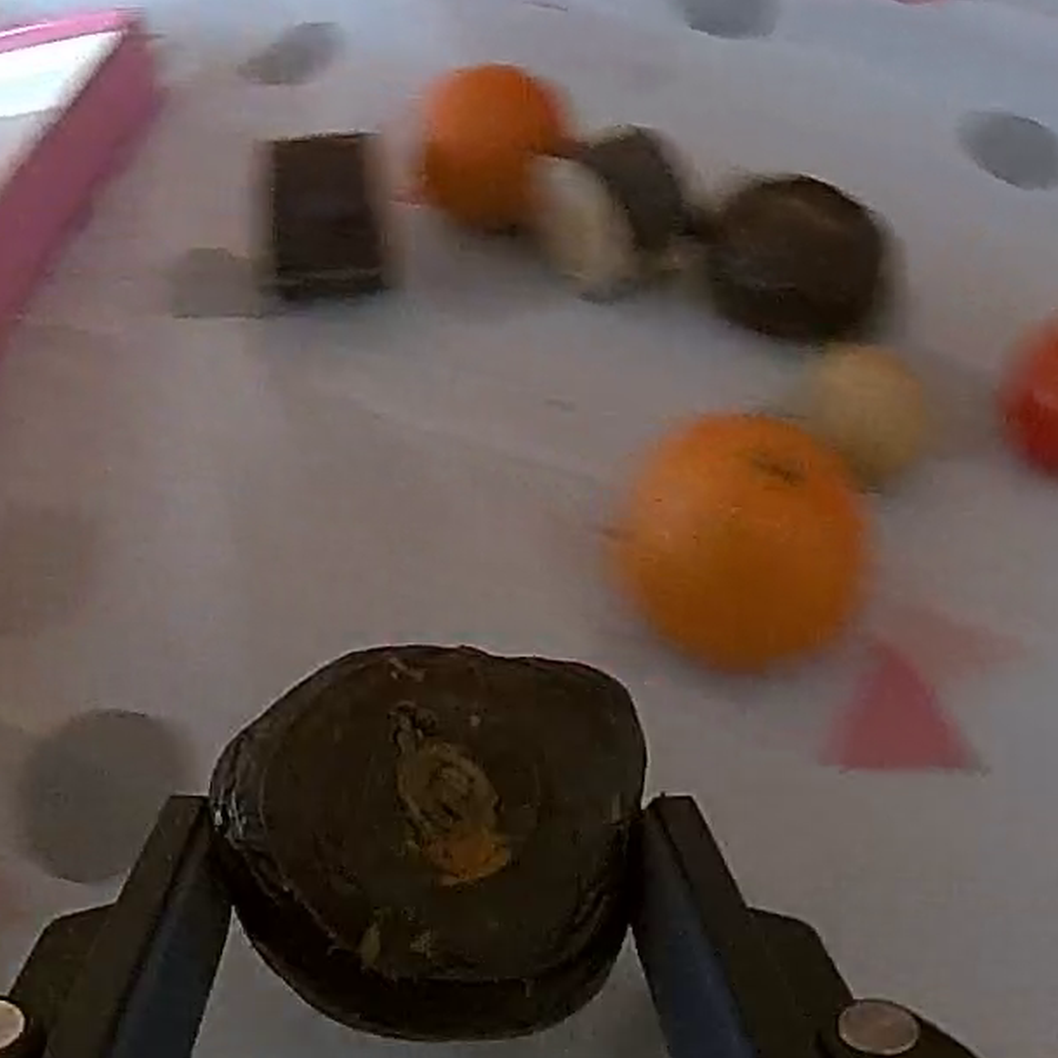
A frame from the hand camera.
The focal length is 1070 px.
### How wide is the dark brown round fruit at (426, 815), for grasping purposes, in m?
0.044 m

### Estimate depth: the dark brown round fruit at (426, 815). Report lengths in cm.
10.6 cm

